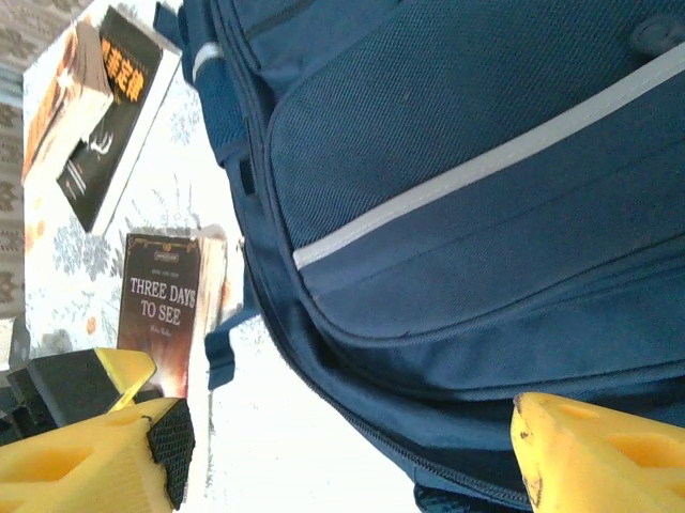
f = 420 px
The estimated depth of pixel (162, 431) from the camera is 80 mm.
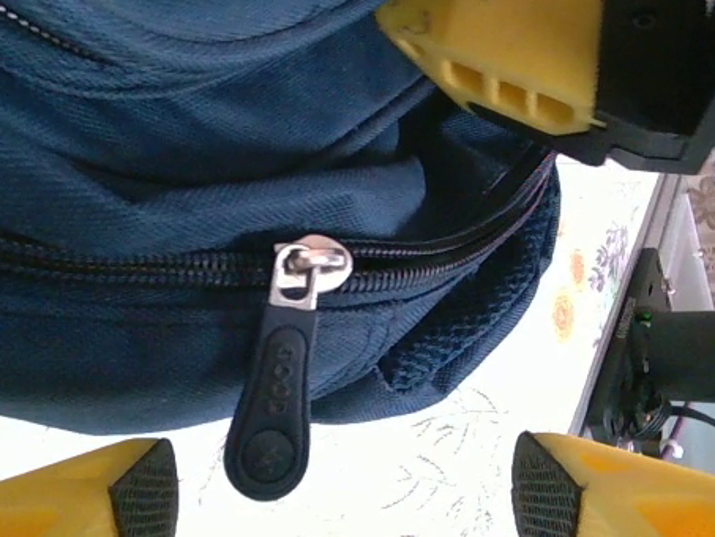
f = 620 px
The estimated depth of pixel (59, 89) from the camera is 89 mm.
